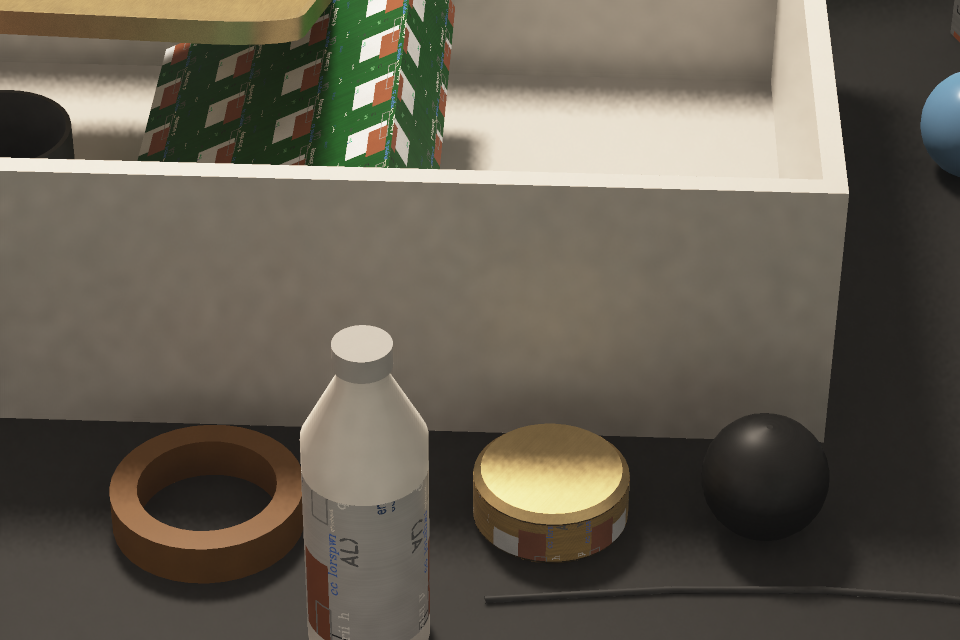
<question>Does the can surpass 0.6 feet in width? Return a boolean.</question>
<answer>false</answer>
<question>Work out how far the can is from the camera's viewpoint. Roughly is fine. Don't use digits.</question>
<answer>five feet</answer>
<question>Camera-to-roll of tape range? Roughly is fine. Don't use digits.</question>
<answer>five feet</answer>
